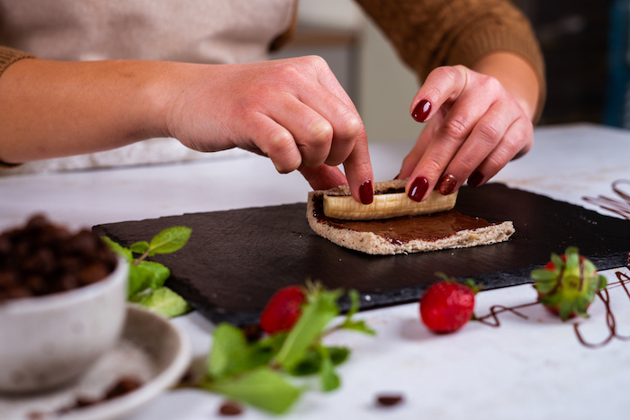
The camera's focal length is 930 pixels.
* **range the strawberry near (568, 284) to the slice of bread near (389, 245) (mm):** 119
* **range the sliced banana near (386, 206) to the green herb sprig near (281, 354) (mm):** 219
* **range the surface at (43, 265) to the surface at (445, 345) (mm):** 187
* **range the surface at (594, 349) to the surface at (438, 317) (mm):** 74
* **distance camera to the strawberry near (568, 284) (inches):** 17.7
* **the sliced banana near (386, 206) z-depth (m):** 0.591
